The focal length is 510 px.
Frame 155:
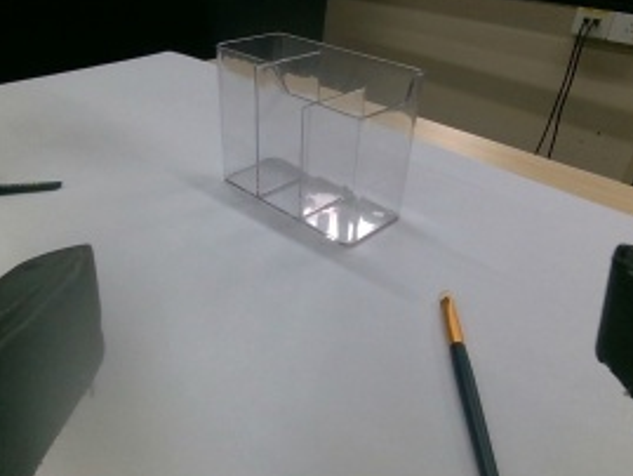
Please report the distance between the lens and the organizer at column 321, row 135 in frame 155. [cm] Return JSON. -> {"value_cm": 29.1}
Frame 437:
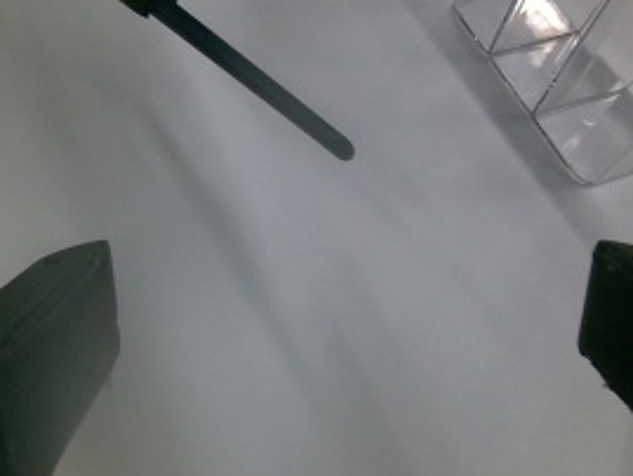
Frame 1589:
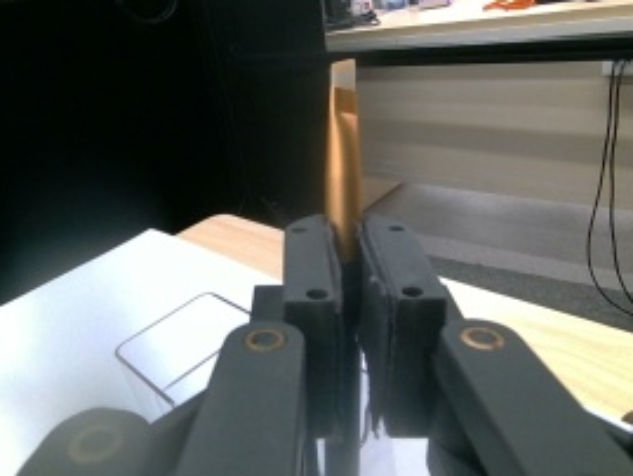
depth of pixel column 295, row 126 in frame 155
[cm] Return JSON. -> {"value_cm": 30.3}
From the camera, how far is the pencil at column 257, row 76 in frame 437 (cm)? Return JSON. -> {"value_cm": 14.8}
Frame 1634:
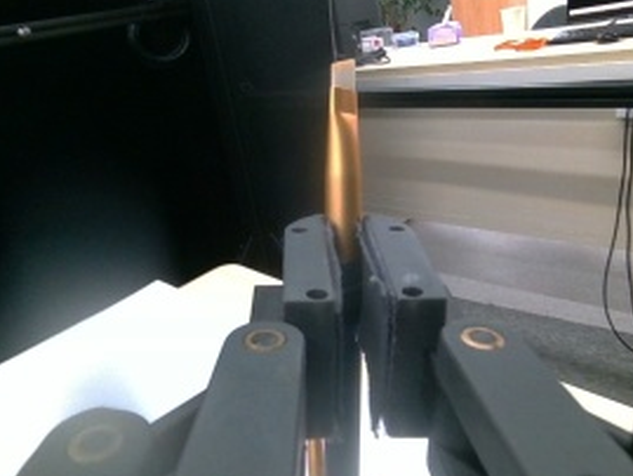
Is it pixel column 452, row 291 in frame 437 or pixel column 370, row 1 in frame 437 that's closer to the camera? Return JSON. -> {"value": "pixel column 452, row 291 in frame 437"}
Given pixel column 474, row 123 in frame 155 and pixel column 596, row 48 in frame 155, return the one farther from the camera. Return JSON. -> {"value": "pixel column 474, row 123 in frame 155"}
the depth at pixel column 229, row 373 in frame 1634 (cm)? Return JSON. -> {"value_cm": 6.3}
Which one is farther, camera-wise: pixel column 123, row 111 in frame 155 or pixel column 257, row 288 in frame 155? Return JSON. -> {"value": "pixel column 123, row 111 in frame 155"}
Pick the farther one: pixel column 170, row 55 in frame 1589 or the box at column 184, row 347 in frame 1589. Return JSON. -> {"value": "pixel column 170, row 55 in frame 1589"}
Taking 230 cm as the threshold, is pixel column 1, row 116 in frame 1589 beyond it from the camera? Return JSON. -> {"value": false}
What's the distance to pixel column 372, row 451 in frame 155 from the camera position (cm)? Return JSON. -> {"value_cm": 20.1}
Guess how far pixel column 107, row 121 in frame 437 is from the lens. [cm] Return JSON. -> {"value_cm": 22.8}
